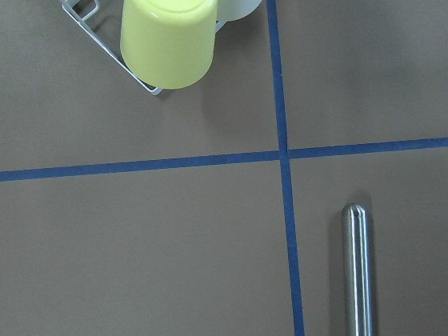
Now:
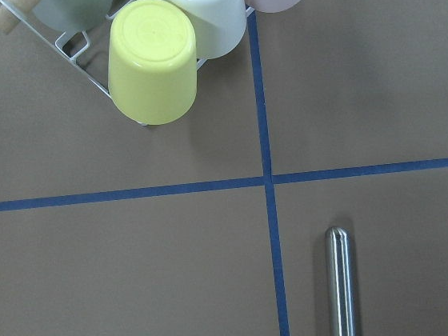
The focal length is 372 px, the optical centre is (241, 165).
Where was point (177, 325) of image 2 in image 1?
[186, 302]
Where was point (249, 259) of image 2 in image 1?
[262, 236]
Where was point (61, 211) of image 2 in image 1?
[67, 182]
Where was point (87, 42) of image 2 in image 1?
[96, 5]
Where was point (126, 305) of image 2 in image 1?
[133, 280]
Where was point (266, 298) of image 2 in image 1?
[279, 277]
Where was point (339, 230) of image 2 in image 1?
[357, 207]
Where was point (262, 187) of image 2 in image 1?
[278, 162]
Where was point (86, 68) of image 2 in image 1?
[95, 32]
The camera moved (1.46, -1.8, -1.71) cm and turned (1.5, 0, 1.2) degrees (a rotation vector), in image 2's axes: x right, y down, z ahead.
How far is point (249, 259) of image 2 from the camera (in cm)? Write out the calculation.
In image 1: (262, 236)
Lens distortion: small
Corrected for the turn = (262, 236) rotated by (-1.5, 0, -1.2) degrees = (264, 246)
Parallax in x = 264 − 249 = 15 px
Pixels from centre = 264 − 241 = 23 px
Depth = (focal length × move right − pixels from centre × move ahead) / parallax = (372 × 1.46 − 23 × (-1.71)) / 15 = (543.12 − (-39.33)) / 15 = 582.45 / 15 = 38.8 cm
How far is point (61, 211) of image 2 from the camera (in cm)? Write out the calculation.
In image 1: (67, 182)
Lens distortion: small
Corrected for the turn = (67, 182) rotated by (-1.5, 0, -1.2) degrees = (67, 195)
Parallax in y = 195 − 211 = -16 px
Pixels from centre = 195 − 165 = 30 px
Depth = (focal length × move down − pixels from centre × move ahead) / parallax = (372 × (-1.8) − 30 × (-1.71)) / (-16) = (-669.6 − (-51.3)) / (-16) = -618.3 / (-16) = 38.6 cm
